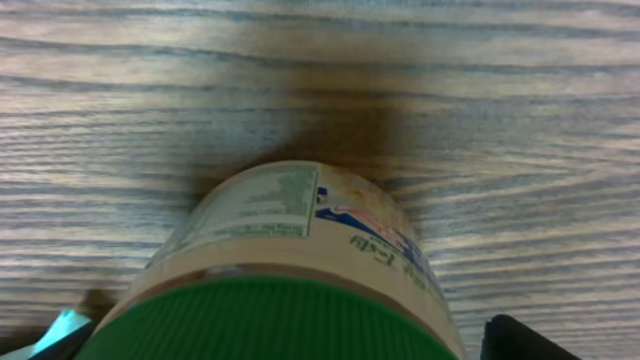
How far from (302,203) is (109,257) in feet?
0.232

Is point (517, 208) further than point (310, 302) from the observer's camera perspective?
Yes

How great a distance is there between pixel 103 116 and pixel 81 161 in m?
0.015

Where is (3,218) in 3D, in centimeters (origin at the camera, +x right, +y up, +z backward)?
(-9.1, -1.1, -12.2)

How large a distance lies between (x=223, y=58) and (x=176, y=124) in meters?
0.021

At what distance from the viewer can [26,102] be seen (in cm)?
11.2

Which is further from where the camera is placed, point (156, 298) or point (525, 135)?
point (525, 135)

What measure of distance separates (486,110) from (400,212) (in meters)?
0.034

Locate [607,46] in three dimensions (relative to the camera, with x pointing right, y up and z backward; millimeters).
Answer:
(69, 32, -105)

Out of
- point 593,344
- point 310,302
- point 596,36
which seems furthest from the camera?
point 593,344

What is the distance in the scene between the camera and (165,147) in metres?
0.115

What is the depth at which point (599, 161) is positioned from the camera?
114 mm

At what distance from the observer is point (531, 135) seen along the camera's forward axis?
112 mm

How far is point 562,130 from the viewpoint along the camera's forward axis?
0.366 feet

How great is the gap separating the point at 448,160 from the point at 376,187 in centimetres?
2.0

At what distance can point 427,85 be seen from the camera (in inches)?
4.28

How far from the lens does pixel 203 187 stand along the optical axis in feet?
0.388

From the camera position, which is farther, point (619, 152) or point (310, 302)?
point (619, 152)

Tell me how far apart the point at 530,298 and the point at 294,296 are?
0.303ft

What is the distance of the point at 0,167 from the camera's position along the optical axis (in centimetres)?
11.8

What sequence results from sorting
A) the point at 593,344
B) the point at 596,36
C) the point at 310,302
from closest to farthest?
the point at 310,302 → the point at 596,36 → the point at 593,344

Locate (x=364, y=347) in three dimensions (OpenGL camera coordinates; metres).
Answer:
(0.006, -0.022, -0.058)

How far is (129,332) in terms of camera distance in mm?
60
